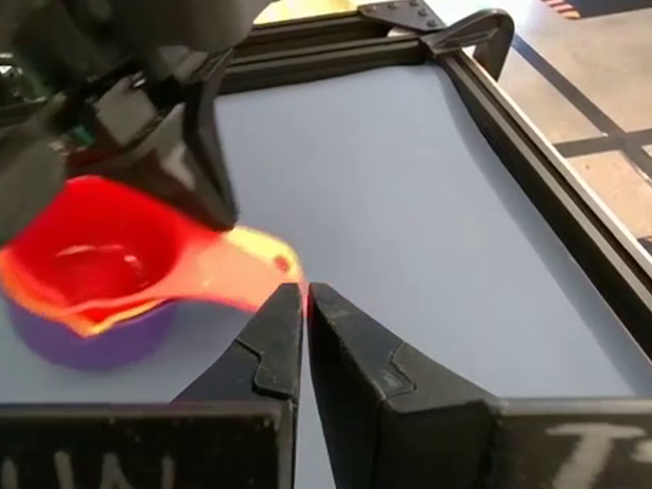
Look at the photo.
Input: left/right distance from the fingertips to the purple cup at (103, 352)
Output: My estimate is 3.7 inches to the left.
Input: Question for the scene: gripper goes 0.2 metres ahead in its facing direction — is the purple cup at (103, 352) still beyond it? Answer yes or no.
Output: No
